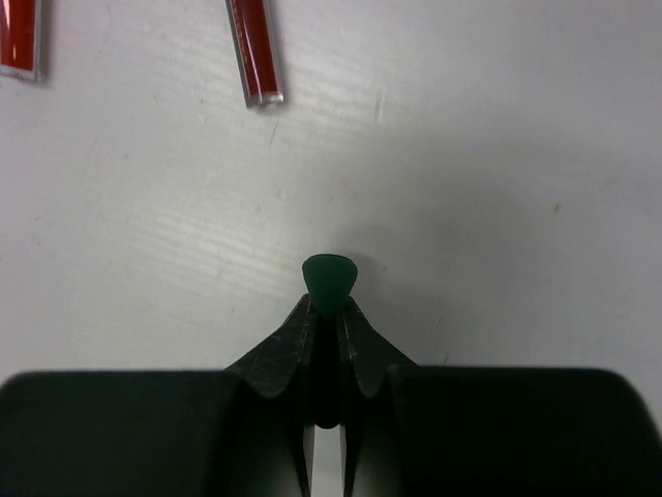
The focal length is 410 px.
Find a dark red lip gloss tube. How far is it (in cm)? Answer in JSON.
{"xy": [251, 25], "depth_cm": 12.8}
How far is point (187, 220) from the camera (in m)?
0.153
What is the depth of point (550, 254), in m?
0.145
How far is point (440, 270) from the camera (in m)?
0.149
